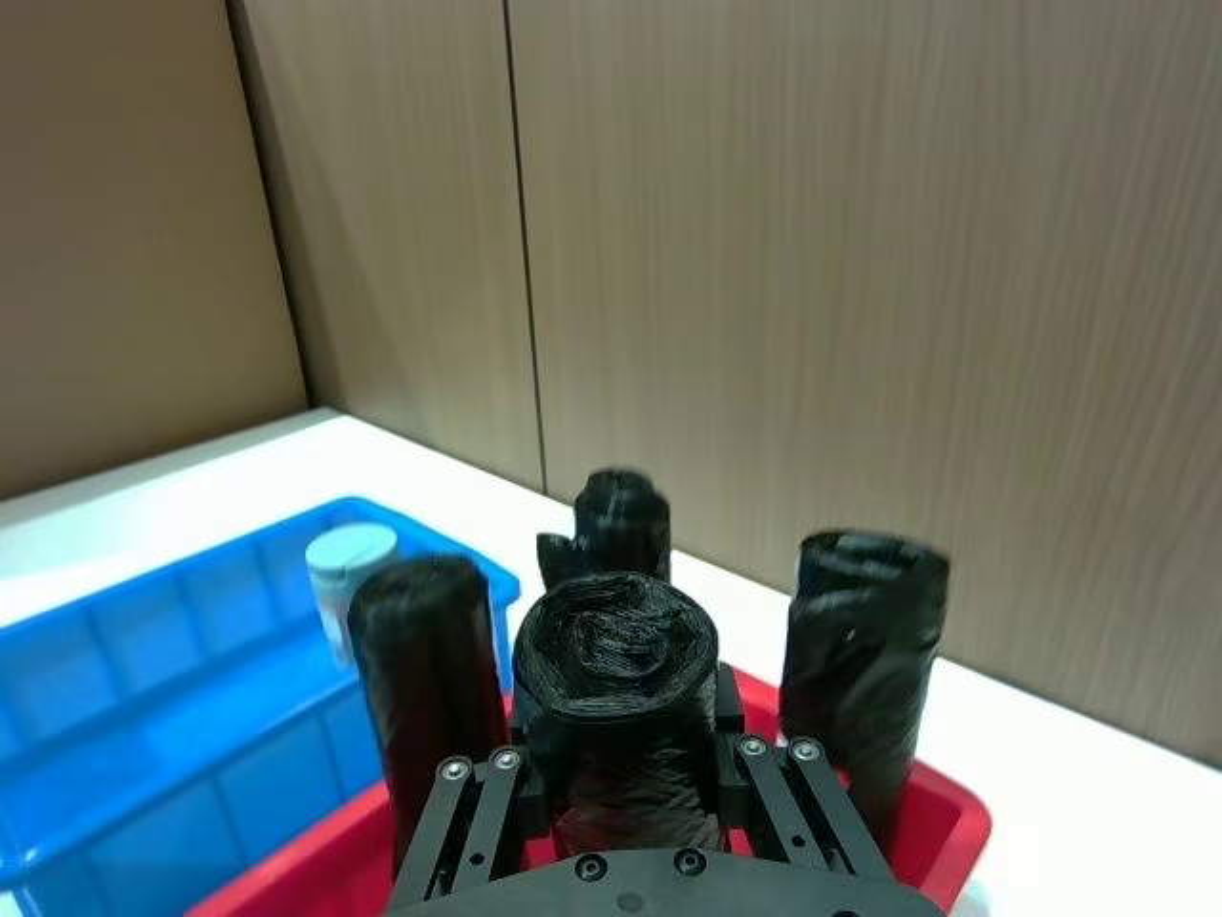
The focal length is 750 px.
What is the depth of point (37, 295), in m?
0.645
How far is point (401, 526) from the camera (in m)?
0.444
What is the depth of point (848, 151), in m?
0.377
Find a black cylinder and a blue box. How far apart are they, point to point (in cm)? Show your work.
Black cylinder: at (613, 650), depth: about 13.9 cm
Blue box: at (184, 725), depth: about 39.9 cm
Difference across the image: about 25.1 cm
Depth difference = 39.9 - 13.9 = 26.0 cm
Total distance = sqrt(difference across the image^2 + depth difference^2) = sqrt(25.1^2 + 26.0^2) = 36.1 cm
